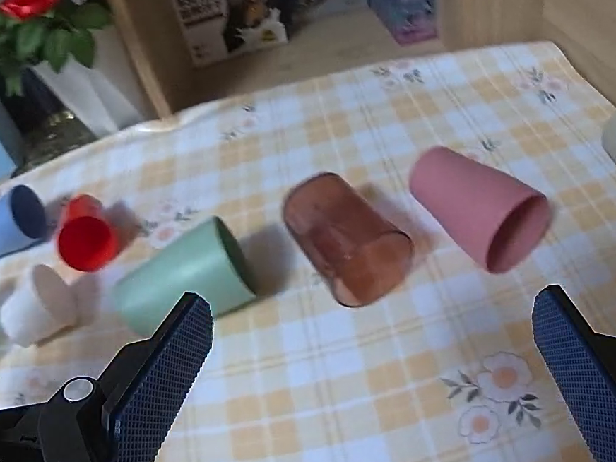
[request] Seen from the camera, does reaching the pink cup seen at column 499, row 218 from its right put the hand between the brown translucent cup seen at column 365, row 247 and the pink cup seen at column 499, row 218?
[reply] no
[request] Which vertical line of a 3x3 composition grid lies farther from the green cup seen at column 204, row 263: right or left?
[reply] right
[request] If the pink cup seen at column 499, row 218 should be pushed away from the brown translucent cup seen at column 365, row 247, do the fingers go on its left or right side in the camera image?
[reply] left
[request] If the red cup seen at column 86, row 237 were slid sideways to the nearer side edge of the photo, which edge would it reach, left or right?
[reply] left
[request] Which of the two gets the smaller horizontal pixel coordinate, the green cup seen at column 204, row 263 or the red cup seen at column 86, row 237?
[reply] the red cup
